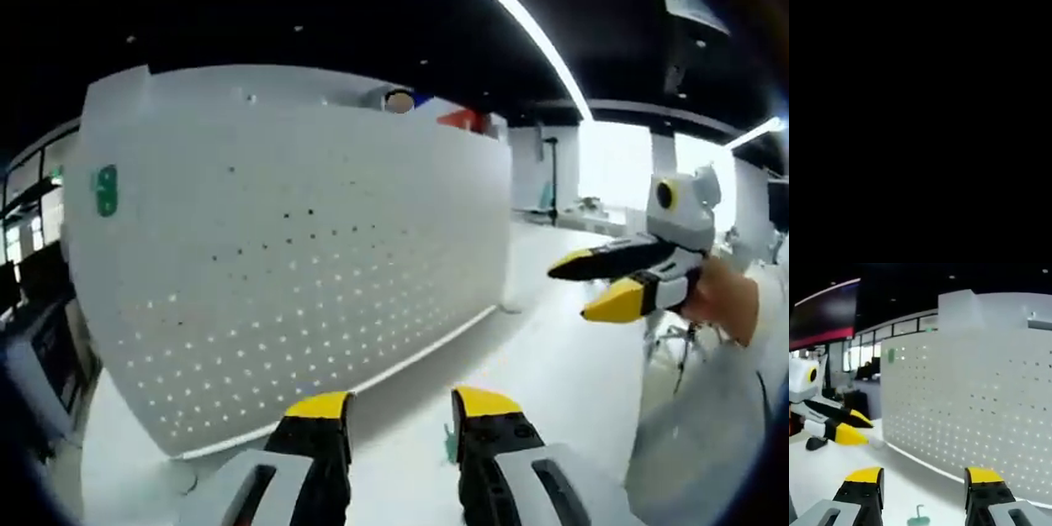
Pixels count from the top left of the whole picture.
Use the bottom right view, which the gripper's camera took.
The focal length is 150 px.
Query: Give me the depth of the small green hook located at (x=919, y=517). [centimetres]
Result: Around 23.3 cm
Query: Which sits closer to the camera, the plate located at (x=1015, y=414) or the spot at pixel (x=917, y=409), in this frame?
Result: The plate located at (x=1015, y=414)
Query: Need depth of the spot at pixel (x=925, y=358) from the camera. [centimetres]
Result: Around 36.6 cm
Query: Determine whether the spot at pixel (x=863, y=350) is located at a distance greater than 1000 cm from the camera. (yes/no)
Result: No
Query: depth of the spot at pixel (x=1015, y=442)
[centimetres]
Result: Around 24.9 cm
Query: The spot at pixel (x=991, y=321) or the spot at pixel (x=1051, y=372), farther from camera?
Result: The spot at pixel (x=991, y=321)
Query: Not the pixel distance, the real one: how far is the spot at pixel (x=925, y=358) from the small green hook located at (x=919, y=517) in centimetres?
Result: Around 36.2 cm
